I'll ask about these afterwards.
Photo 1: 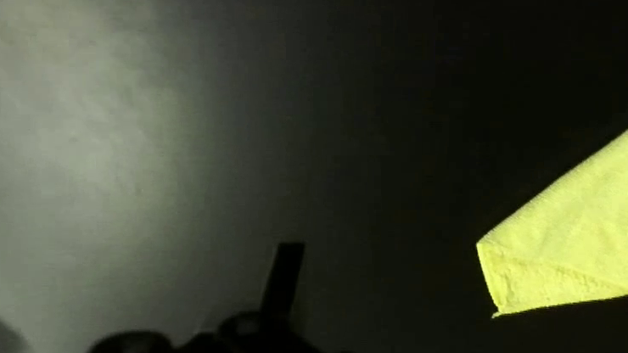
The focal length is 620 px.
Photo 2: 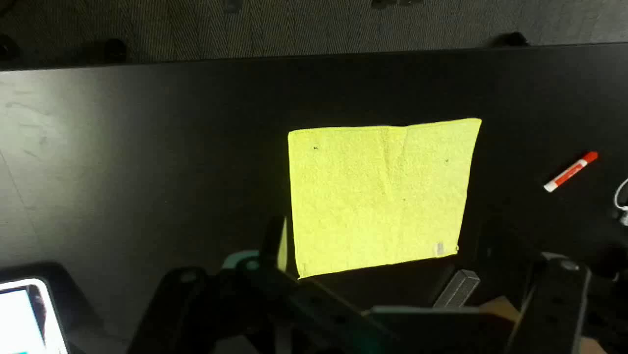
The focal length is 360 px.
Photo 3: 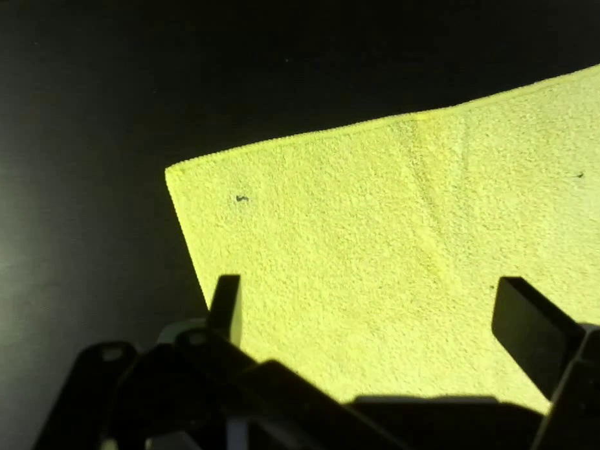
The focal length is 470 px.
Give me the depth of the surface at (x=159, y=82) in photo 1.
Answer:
43.7 centimeters
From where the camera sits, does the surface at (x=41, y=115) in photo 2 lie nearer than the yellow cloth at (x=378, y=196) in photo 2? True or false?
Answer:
true
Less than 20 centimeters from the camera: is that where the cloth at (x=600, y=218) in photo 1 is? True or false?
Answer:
false
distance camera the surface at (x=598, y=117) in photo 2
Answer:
72.0 centimeters
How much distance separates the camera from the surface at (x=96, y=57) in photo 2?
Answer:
125.6 centimeters
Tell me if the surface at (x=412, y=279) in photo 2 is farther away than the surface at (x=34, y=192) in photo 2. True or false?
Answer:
true
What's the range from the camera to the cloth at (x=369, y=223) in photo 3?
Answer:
36.1 centimeters
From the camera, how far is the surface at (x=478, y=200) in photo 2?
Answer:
75.9 centimeters
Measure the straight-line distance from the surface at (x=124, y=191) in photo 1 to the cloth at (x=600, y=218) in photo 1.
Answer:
35.4 centimeters
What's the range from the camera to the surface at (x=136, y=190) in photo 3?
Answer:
31.8 centimeters
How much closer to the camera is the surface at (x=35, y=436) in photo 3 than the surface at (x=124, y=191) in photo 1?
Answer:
11.7 centimeters
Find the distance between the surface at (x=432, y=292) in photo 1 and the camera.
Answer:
49.0 centimeters
